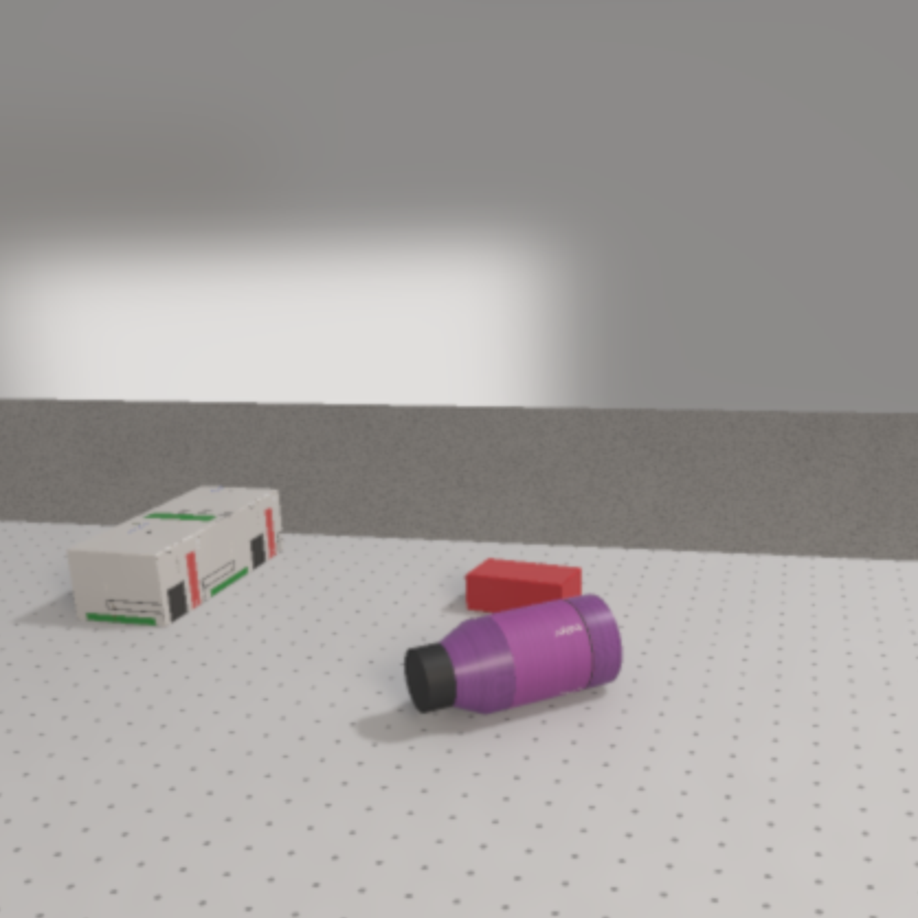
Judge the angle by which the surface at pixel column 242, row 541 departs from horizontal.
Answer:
about 90 deg
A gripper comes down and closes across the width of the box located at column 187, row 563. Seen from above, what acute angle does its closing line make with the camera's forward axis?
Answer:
about 71 deg
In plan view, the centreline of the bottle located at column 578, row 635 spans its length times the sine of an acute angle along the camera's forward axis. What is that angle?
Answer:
about 24 deg
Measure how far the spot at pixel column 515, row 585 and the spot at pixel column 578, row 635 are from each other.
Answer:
about 12.1 cm
